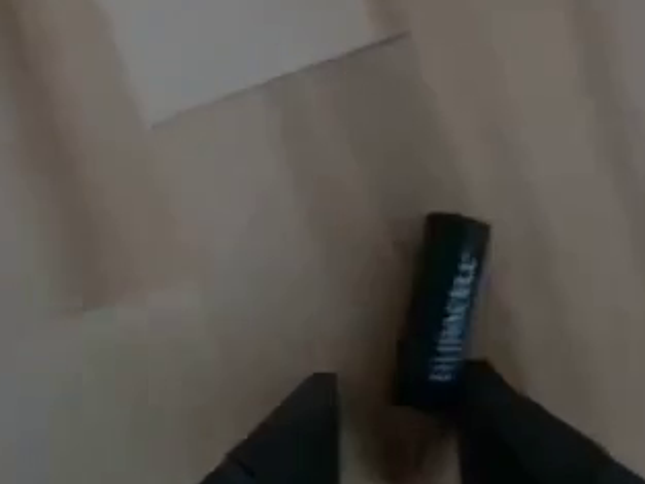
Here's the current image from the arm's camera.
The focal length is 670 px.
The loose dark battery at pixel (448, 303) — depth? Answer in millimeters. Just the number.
86
